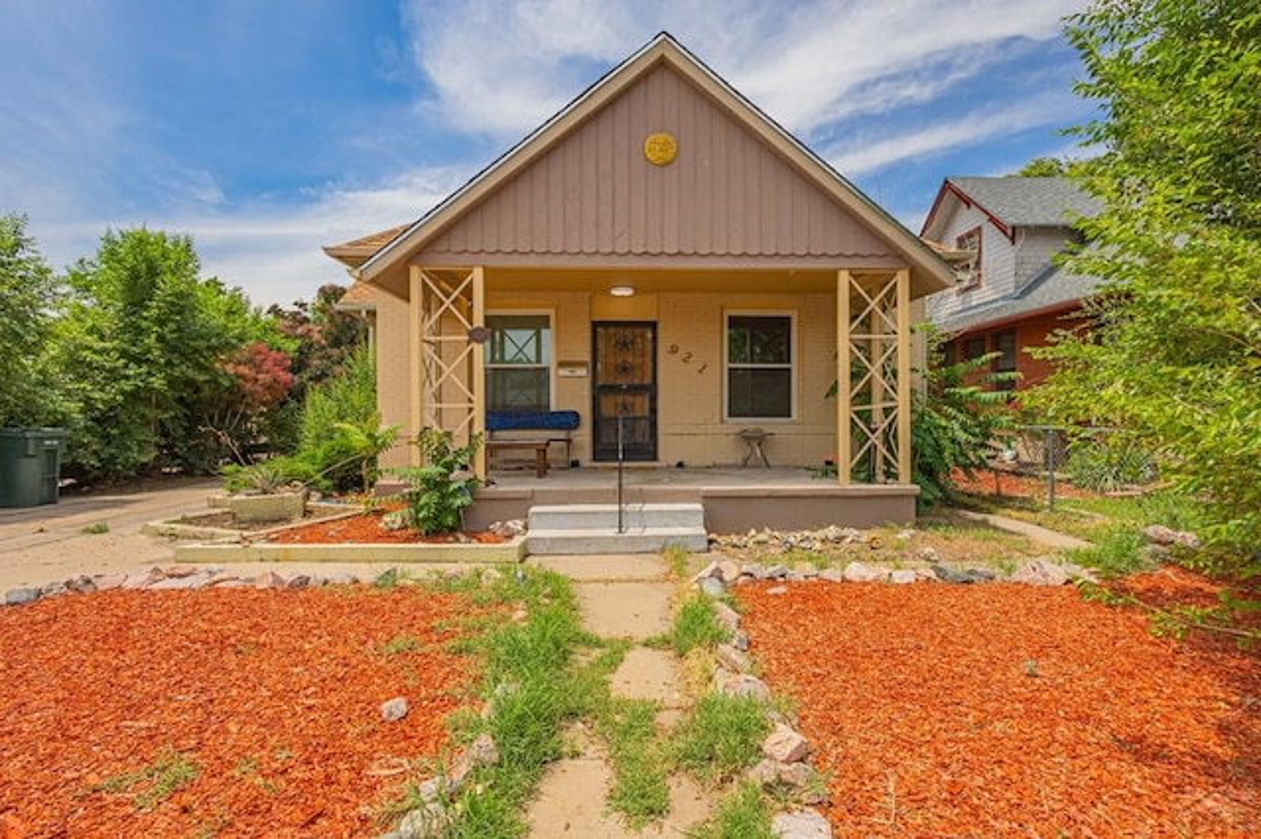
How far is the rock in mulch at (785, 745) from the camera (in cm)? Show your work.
Edges: (767, 735), (805, 759)
True size ≈ 17.4 cm
Size in pixels = √((805 - 767)² + (759 - 735)²) = 45 px
Focal length ≈ 640 px
Distance = focal length × true size / size in pixels = 640 × 17.4 / 45 = 247.5 cm
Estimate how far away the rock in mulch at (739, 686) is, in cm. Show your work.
Edges: (714, 681), (769, 692)
True size ≈ 26.6 cm
Size in pixels = √((769 - 714)² + (692 - 681)²) = 56 px
Distance = focal length × true size / size in pixels = 640 × 26.6 / 56 = 304.0 cm
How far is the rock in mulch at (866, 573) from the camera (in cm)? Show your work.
Edges: (843, 571), (890, 571)
True size ≈ 38.0 cm
Size in pixels = 890 - 843 = 47 px
Distance = focal length × true size / size in pixels = 640 × 38.0 / 47 = 517.4 cm
